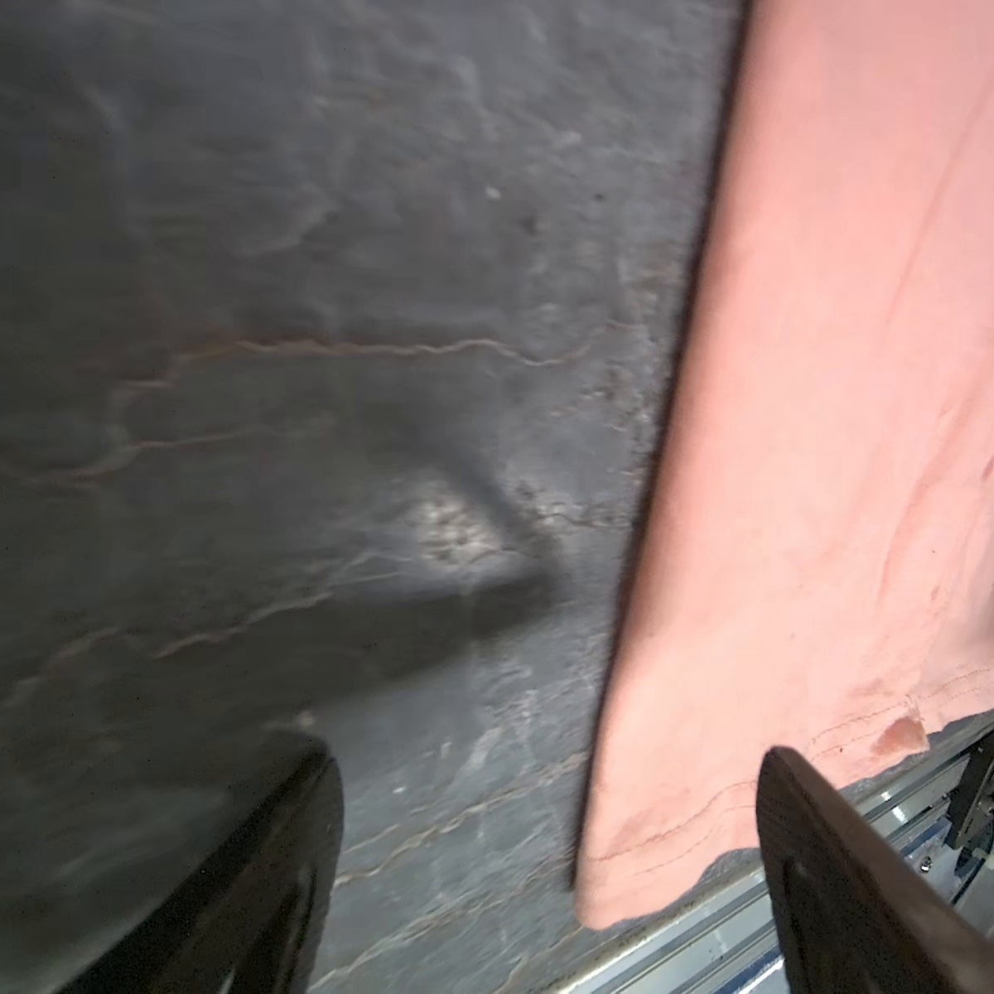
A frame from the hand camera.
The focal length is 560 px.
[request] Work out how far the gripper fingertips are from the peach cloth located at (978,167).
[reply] About 15.2 cm from the peach cloth.
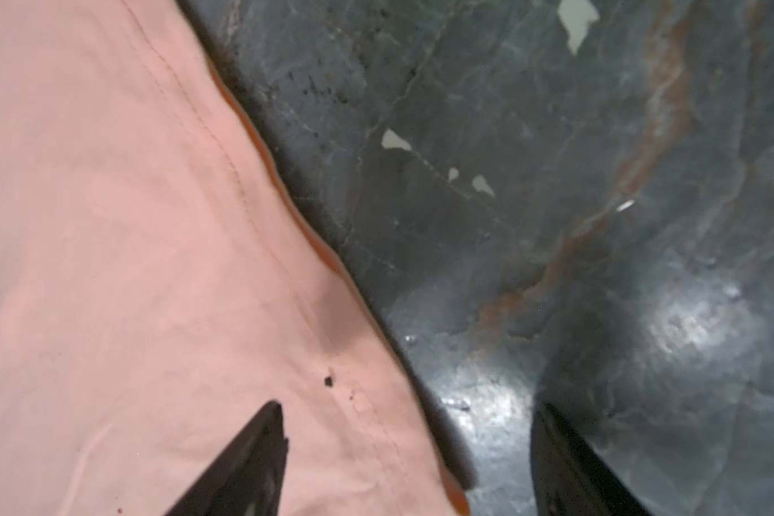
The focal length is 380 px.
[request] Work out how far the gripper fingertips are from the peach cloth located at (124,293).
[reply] About 11.4 cm from the peach cloth.
